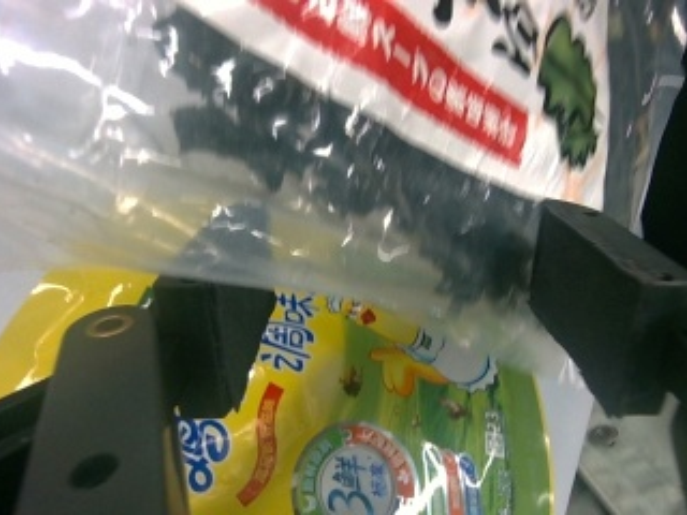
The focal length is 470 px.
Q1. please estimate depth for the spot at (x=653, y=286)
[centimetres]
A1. 7 centimetres

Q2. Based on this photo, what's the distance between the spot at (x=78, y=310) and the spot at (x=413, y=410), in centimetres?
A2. 12 centimetres

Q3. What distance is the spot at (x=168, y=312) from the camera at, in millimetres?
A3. 80 millimetres

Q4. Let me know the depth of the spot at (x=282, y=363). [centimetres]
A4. 17 centimetres

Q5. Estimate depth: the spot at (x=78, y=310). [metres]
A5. 0.17 metres

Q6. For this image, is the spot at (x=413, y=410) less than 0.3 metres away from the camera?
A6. yep

